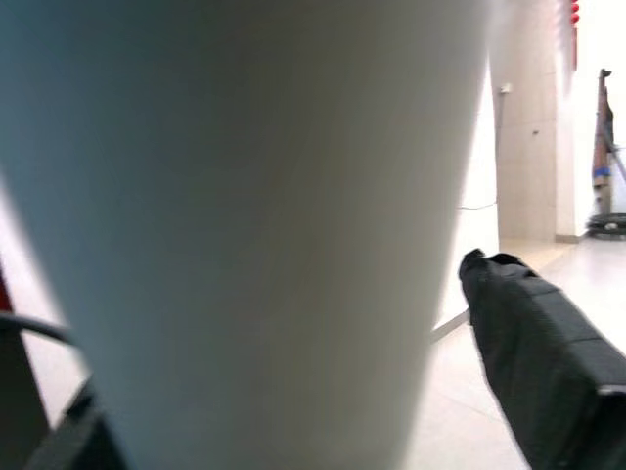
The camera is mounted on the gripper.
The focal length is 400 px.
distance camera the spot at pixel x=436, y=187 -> 5 centimeters
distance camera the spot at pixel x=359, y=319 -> 5 centimeters
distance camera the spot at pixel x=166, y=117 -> 3 centimeters
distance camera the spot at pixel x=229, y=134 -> 3 centimeters
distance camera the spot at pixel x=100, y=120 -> 3 centimeters
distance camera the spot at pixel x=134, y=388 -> 5 centimeters
